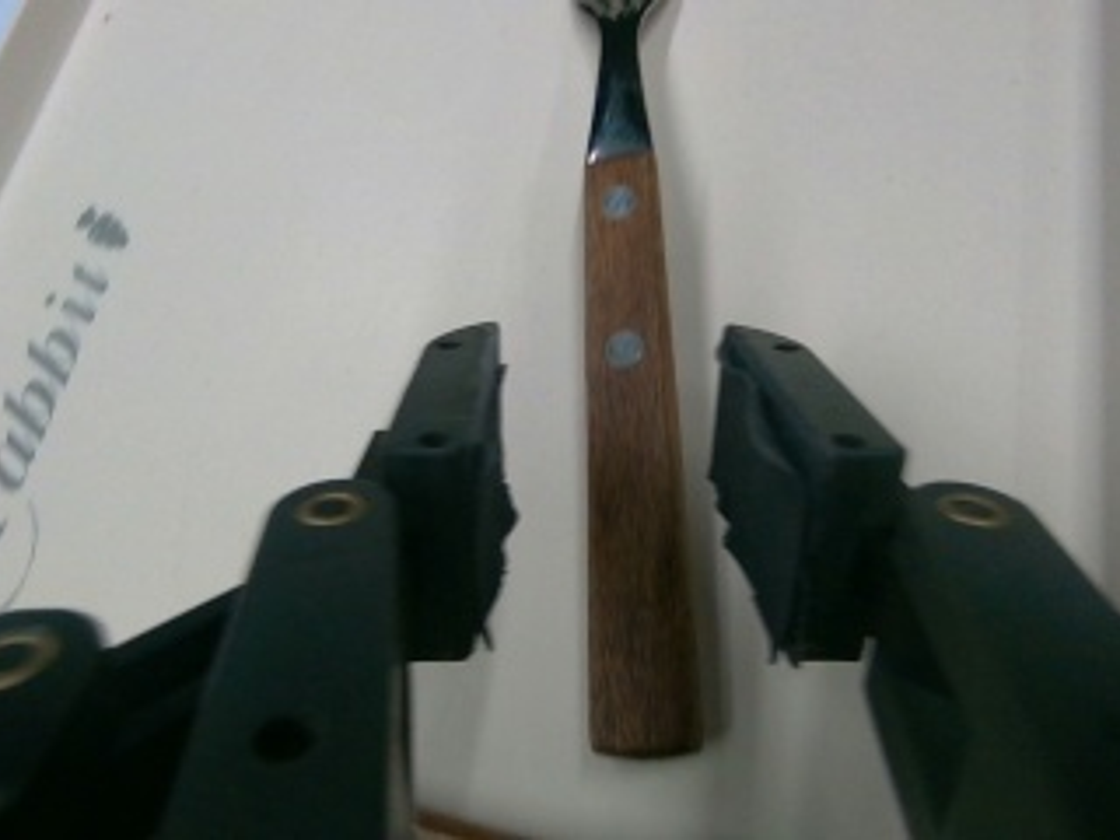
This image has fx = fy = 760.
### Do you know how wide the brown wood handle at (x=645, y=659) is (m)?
0.014m.

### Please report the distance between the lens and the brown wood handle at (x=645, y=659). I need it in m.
0.115m.

